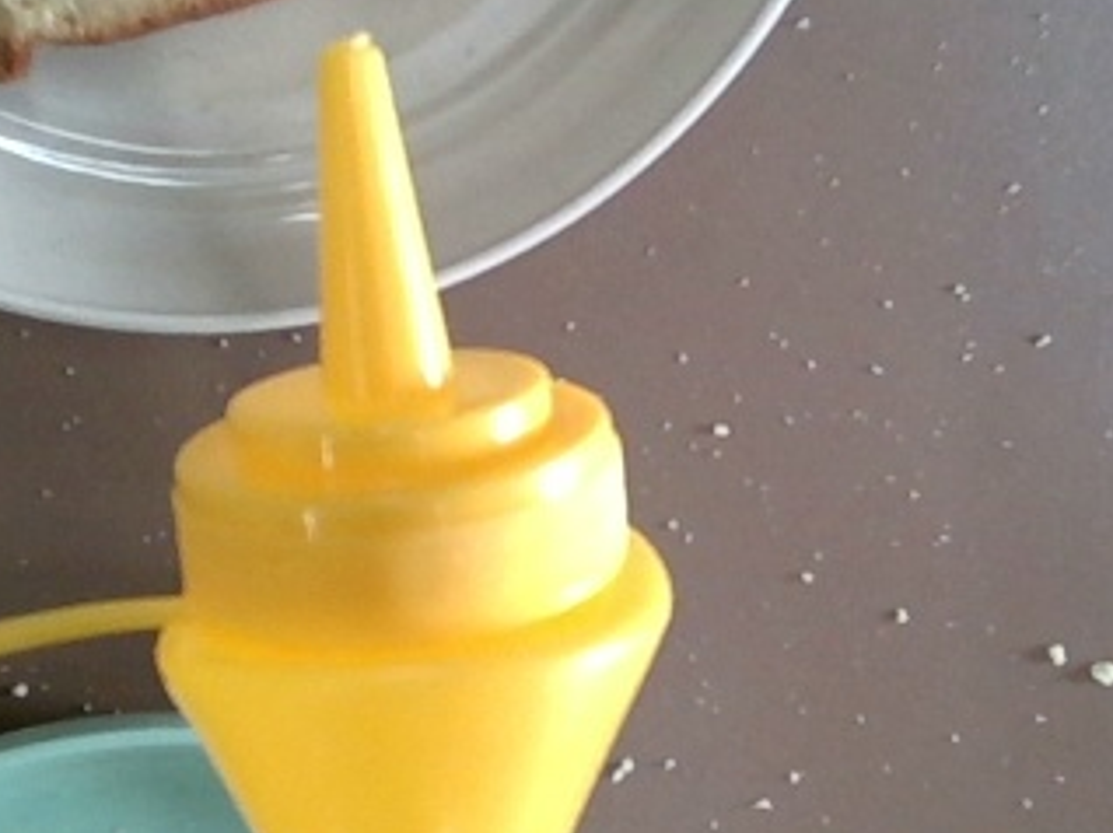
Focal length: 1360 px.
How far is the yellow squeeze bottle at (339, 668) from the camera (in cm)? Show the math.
Actual size ≈ 3.9 cm
Endpoints: (180, 620), (605, 748)
Size in pixels = sqrt((605 - 180)^2 + (748 - 620)^2) = 444 px
Depth = focal length * actual size / size in pixels = 1360 * 3.9 / 444 = 11.9 cm
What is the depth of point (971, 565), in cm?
30.3
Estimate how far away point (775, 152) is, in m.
0.245
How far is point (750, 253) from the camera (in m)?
0.253
